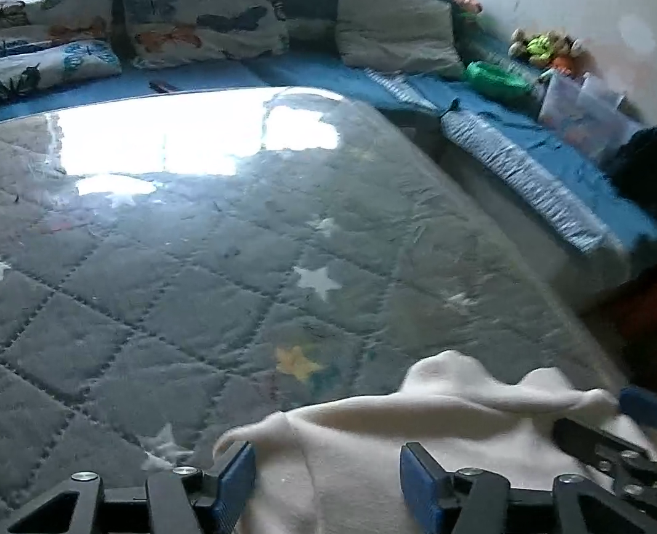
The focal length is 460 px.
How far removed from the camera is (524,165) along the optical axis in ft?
4.37

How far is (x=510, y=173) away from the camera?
53.03 inches

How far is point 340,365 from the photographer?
220mm

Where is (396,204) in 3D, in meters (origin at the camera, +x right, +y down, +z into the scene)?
(0.051, -0.048, 0.341)

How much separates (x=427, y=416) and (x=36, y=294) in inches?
8.11

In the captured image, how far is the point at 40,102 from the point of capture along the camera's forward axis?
1052mm

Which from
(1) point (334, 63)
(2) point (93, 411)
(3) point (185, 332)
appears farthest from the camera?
(1) point (334, 63)

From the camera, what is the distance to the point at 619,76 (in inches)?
61.34

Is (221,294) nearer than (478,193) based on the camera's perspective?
Yes

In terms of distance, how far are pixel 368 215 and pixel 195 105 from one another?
0.692 feet

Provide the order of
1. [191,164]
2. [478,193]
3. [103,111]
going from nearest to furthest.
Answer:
[191,164]
[103,111]
[478,193]

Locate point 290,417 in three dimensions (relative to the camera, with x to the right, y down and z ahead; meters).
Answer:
(-0.015, 0.058, 0.169)

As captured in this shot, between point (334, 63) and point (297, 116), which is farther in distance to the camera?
point (334, 63)

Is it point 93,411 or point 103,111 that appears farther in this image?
point 103,111

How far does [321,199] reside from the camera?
1.058 feet

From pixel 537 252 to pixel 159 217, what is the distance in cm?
127.6

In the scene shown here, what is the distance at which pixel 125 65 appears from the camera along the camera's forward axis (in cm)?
131.6

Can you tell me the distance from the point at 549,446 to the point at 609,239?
1.19m

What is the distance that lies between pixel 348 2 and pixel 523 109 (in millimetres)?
855

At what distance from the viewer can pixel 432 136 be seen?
1.55 metres

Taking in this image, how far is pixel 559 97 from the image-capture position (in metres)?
1.60

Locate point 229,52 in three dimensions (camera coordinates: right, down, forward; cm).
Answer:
(-34.8, -78.0, 148.8)
